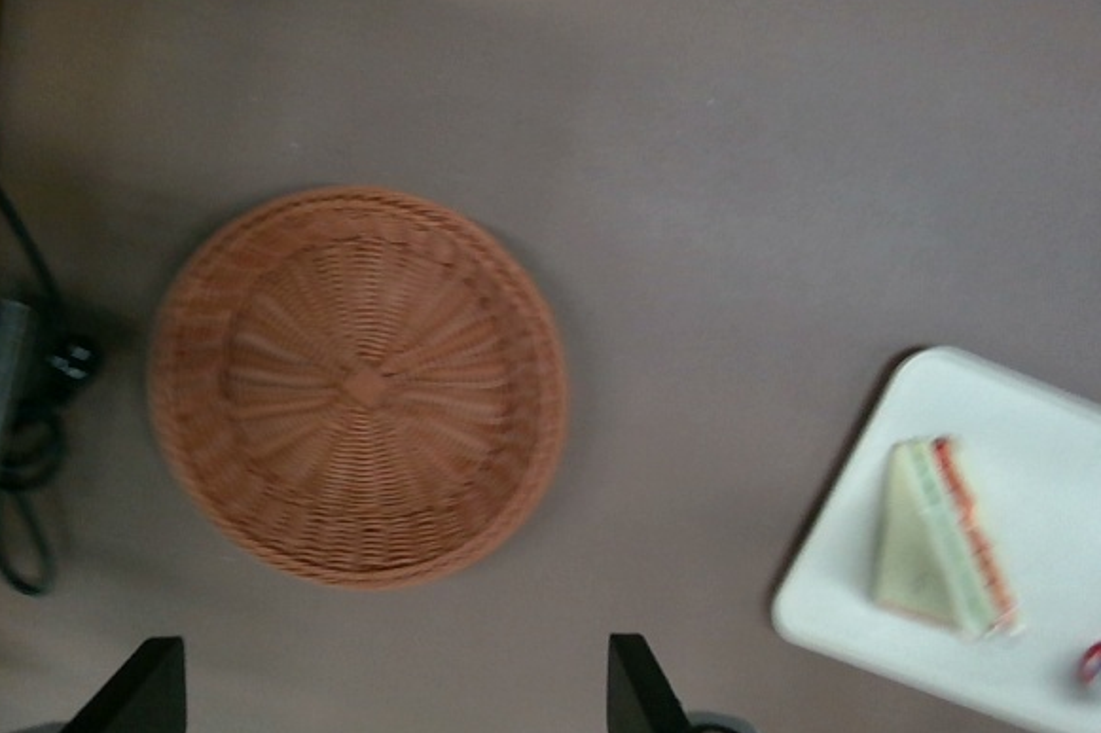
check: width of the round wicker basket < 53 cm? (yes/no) yes
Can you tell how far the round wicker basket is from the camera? 54.8 cm
